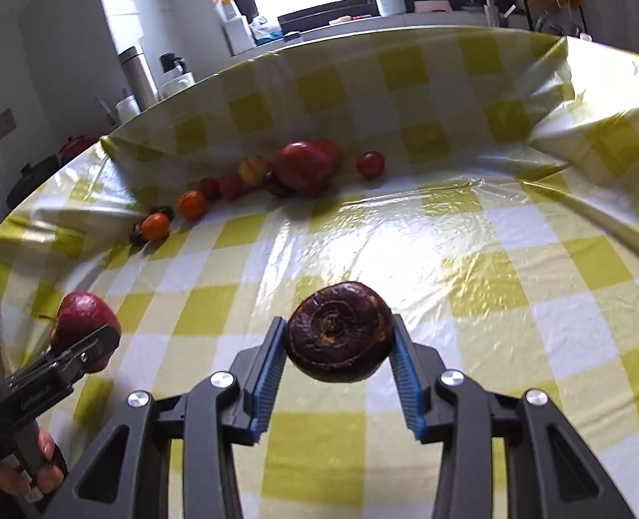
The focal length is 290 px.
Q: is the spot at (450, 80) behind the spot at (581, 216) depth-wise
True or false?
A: true
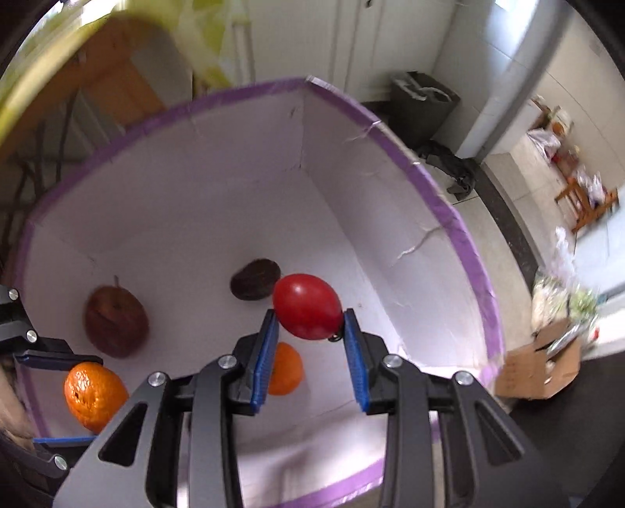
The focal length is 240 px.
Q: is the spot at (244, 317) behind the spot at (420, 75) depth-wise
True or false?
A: false
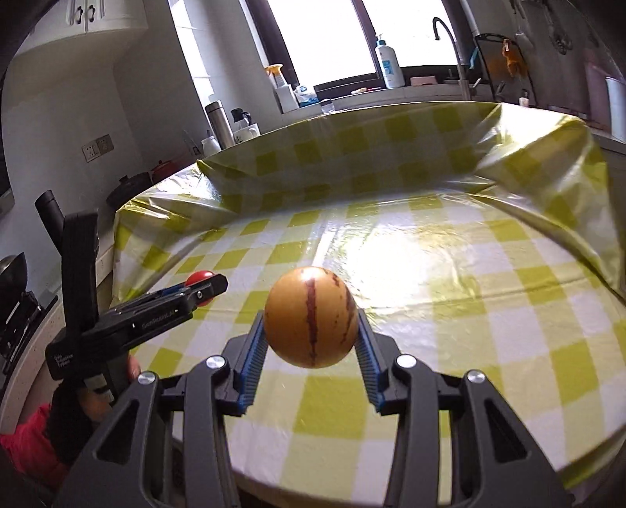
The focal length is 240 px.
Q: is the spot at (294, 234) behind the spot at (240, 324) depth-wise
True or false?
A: true
